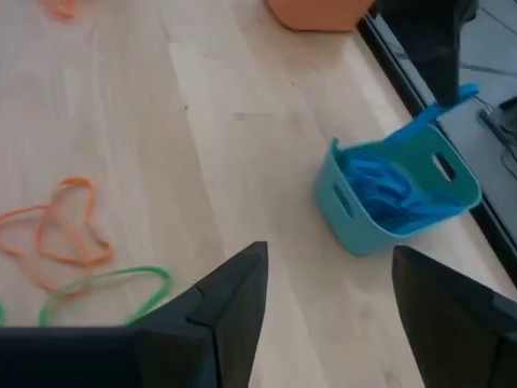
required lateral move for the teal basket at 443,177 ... Right
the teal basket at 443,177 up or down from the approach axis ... Down
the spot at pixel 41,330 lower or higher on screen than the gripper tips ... Lower
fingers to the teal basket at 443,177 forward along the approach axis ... 0.255 metres
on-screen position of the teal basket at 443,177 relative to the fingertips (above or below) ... Above
